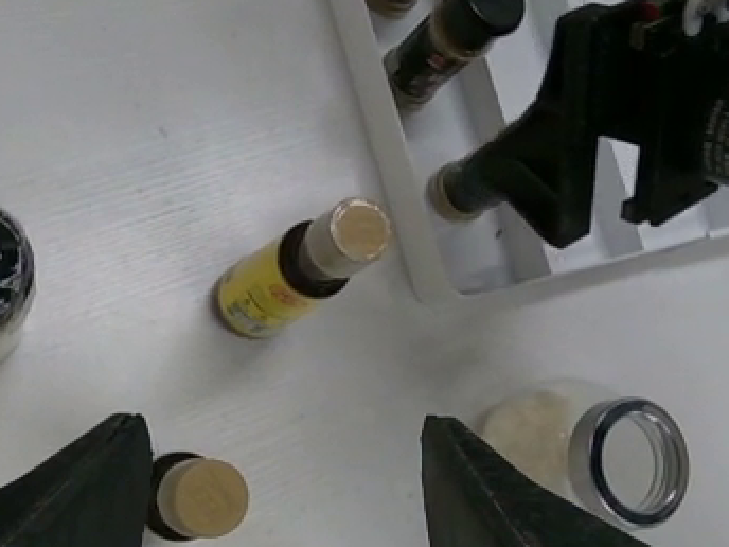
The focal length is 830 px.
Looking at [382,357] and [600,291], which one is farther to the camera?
[600,291]

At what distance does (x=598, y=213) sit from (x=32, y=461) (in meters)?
0.393

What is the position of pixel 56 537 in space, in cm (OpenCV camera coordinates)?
(-3.6, 3.1, 9.2)

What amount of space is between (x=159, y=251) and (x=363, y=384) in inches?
5.55

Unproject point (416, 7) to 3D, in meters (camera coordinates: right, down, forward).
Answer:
(0.033, -0.174, 0.564)

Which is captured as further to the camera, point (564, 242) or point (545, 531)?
point (564, 242)

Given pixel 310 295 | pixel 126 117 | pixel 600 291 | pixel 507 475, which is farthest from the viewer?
pixel 600 291

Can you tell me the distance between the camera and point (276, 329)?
1.446ft

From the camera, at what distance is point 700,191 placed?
37.8 cm

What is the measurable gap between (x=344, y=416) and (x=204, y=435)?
0.276 feet

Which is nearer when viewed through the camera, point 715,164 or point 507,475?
point 507,475

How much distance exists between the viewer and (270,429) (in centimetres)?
45.8

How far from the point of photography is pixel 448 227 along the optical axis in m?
0.537

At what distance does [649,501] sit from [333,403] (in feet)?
0.586

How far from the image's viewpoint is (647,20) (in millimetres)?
328

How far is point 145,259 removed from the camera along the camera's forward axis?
0.449 m

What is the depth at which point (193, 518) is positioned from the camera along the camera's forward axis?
28.2cm

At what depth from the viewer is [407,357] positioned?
507 mm

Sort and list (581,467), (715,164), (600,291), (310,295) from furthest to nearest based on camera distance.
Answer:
(600,291) → (581,467) → (310,295) → (715,164)

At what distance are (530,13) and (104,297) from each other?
0.361m

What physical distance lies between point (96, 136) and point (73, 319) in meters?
0.103

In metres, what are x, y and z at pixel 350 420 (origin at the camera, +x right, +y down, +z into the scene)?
(-0.008, 0.086, 0.481)

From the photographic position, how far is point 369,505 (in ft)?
1.554
